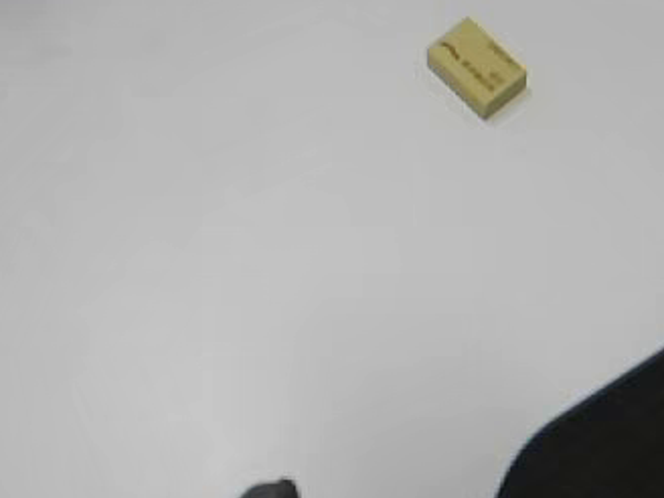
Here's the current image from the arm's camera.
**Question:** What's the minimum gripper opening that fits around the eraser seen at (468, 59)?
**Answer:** Approx. 2.2 cm

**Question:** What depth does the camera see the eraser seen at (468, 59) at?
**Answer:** Approx. 35.2 cm

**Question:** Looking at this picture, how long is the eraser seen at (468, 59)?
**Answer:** Approx. 3.3 cm

